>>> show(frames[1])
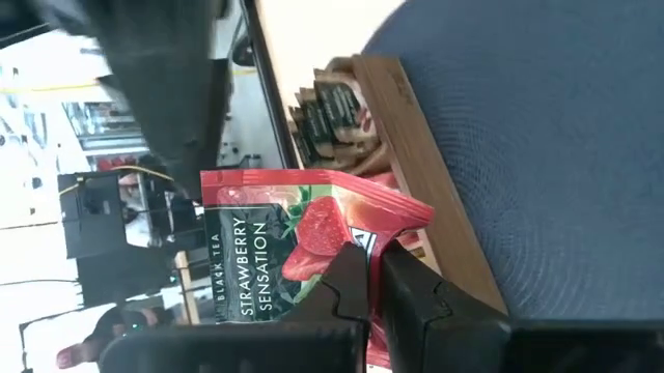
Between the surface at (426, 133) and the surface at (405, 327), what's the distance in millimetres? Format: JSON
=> {"estimate_mm": 225}
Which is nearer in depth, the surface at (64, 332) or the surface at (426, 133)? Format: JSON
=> {"estimate": "surface at (426, 133)"}
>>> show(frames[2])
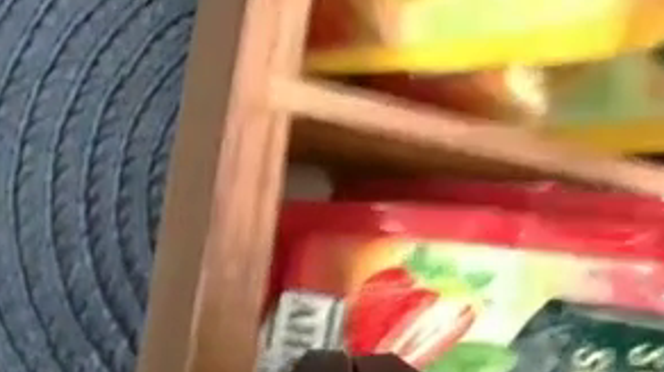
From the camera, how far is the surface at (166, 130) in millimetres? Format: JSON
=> {"estimate_mm": 134}
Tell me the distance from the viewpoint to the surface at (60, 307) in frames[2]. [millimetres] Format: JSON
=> {"estimate_mm": 125}
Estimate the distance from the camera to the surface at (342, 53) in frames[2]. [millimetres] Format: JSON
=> {"estimate_mm": 109}
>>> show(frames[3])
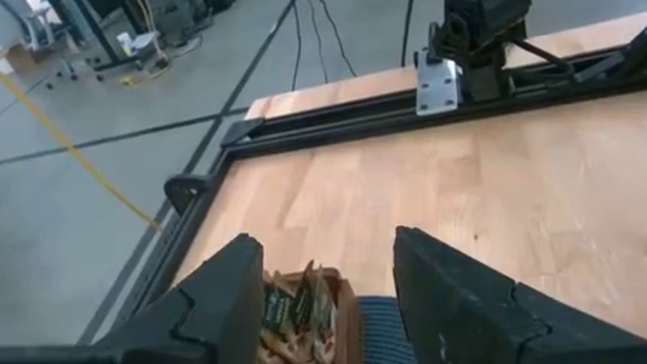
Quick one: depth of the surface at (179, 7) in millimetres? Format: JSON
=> {"estimate_mm": 4273}
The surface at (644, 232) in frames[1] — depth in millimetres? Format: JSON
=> {"estimate_mm": 165}
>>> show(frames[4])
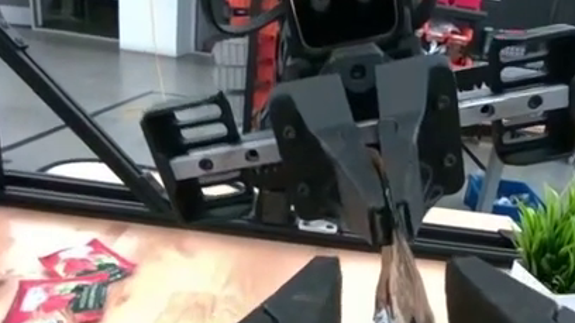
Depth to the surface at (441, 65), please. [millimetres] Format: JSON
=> {"estimate_mm": 175}
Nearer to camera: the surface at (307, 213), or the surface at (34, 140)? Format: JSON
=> {"estimate": "surface at (307, 213)"}
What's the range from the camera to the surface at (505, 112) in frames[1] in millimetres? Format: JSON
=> {"estimate_mm": 218}
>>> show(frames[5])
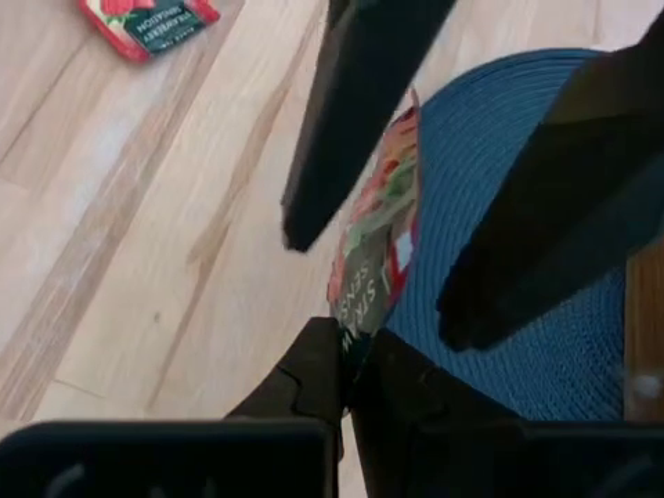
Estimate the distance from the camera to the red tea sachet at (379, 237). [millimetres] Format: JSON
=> {"estimate_mm": 81}
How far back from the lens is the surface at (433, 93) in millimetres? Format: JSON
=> {"estimate_mm": 288}
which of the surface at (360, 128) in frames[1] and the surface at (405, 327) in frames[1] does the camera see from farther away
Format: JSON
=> {"estimate": "surface at (360, 128) in frames[1]"}
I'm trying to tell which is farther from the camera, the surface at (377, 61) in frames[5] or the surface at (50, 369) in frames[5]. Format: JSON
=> {"estimate": "surface at (50, 369) in frames[5]"}
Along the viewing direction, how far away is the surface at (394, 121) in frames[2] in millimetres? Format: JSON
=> {"estimate_mm": 104}
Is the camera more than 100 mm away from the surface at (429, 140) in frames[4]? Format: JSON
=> {"estimate": true}
